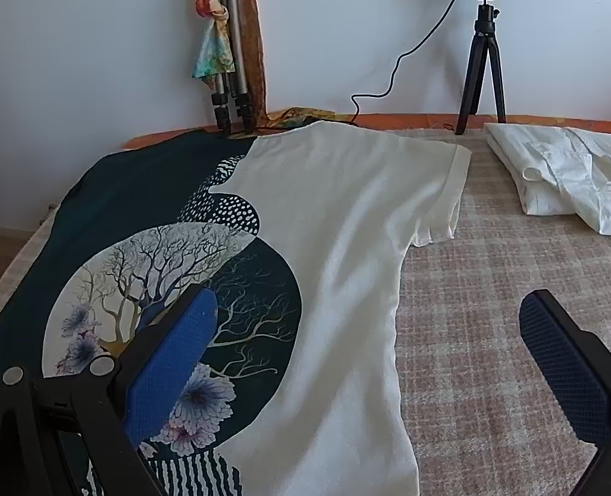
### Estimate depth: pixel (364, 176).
Looks like 444 mm.

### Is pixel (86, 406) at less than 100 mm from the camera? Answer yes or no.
yes

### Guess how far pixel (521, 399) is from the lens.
Approximately 208 mm.

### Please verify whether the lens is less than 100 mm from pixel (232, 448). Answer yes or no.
no

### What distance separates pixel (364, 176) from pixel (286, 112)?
Best guess: 255 mm.

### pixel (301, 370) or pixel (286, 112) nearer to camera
It looks like pixel (301, 370) is nearer.

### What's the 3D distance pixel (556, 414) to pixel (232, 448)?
~218 mm

